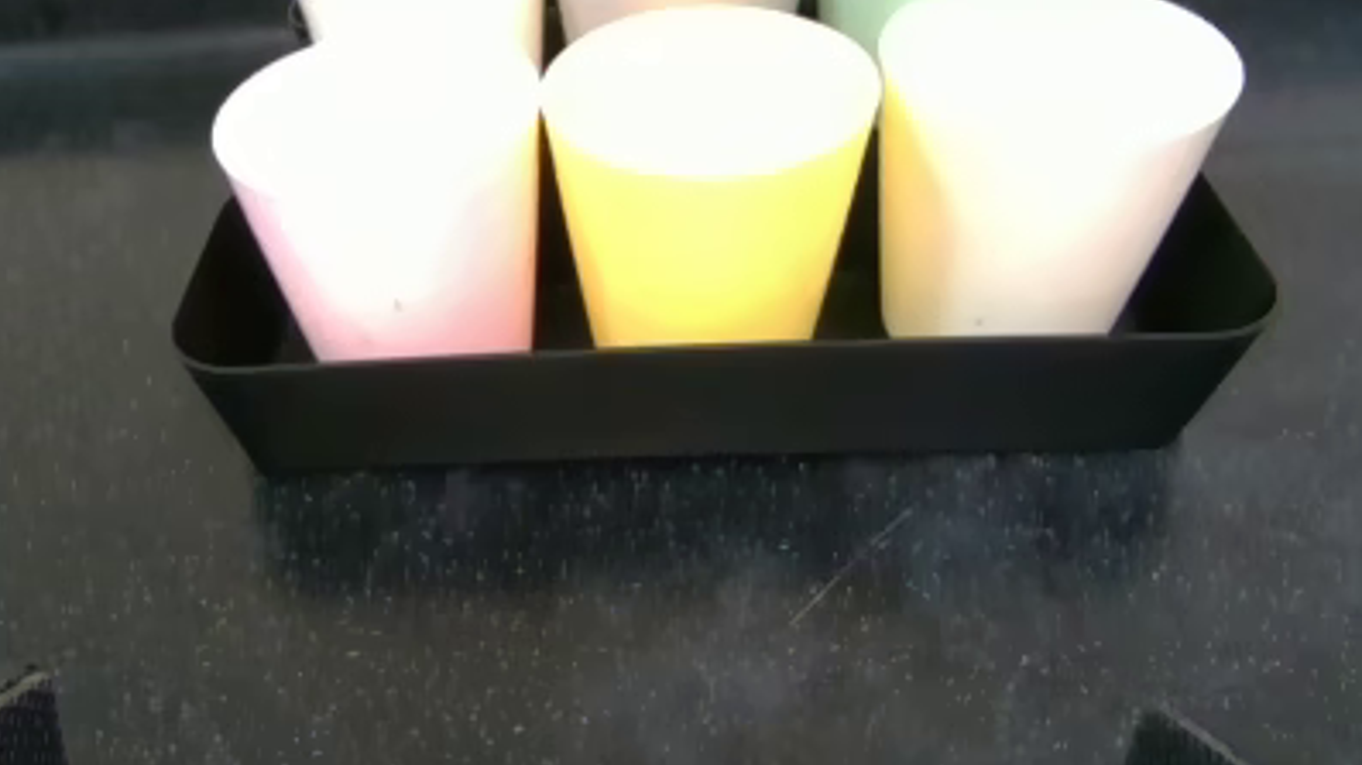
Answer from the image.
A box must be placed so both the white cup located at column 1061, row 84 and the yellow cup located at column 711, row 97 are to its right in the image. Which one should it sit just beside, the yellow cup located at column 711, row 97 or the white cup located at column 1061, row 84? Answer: the yellow cup
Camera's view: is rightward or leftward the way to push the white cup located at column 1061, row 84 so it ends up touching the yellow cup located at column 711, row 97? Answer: leftward
